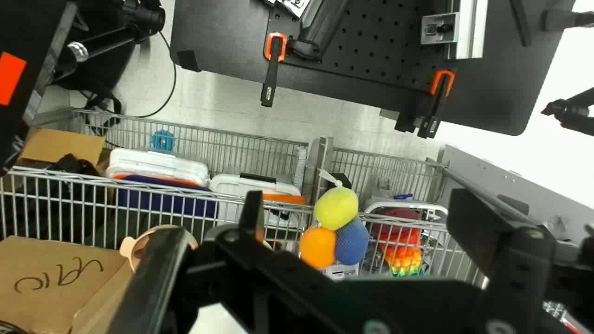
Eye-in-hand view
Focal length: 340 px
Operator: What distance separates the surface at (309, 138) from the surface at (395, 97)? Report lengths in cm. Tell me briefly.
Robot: It comes to 77.0 cm.
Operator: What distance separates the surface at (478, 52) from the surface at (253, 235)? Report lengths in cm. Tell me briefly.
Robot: It comes to 48.5 cm.
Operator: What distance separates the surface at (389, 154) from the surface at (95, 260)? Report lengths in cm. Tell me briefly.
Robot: It comes to 104.8 cm.
